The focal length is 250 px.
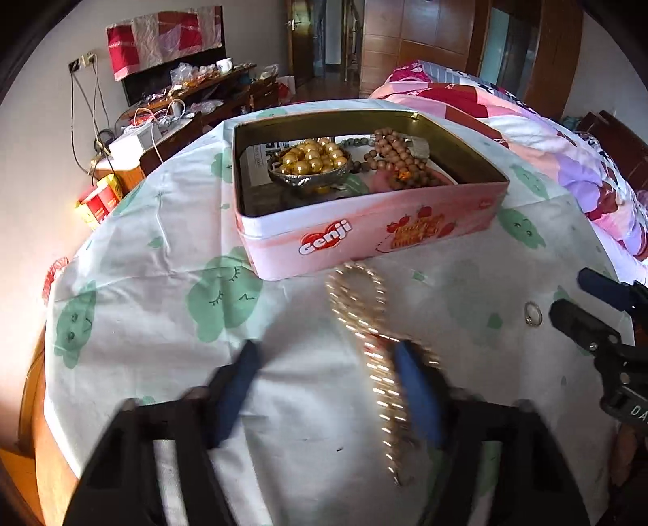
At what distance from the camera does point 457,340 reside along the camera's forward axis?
12.3 cm

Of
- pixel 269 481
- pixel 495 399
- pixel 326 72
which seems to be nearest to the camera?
pixel 269 481

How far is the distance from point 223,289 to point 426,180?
16.2 centimetres

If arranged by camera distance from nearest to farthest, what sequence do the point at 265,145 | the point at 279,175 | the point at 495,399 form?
the point at 495,399 → the point at 279,175 → the point at 265,145

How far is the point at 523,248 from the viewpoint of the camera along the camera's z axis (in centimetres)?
16.3

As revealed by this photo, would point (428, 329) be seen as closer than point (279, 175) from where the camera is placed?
Yes

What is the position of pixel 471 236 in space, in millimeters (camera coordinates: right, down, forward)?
(113, -33, 170)

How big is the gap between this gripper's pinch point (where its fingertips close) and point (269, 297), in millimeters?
41

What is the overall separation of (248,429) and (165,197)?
0.650ft

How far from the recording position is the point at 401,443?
0.09 meters

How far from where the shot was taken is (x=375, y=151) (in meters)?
0.20

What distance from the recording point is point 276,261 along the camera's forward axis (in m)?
0.13

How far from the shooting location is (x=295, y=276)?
146mm

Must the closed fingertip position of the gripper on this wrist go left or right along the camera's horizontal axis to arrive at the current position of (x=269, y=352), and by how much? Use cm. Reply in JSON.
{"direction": "left", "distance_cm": 2.9}

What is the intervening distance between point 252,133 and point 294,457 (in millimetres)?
248

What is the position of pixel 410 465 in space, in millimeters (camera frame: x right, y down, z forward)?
(38, 86, 86)

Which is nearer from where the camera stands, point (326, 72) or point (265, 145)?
point (265, 145)

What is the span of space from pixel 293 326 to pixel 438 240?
4.60 inches

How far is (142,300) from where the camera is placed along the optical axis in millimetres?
122

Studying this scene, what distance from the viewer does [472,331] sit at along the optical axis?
126 mm

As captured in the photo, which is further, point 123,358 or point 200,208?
point 200,208

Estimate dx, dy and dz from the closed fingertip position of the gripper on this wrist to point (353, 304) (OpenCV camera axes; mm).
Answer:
(15, -21, 4)

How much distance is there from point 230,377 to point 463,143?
0.802ft

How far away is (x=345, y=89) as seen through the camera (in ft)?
8.31

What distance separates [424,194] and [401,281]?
0.175ft

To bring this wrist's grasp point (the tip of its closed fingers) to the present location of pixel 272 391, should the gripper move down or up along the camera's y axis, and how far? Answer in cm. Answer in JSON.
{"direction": "down", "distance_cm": 1.8}

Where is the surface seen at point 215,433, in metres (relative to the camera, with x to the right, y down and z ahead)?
(-0.038, 0.053, 0.067)
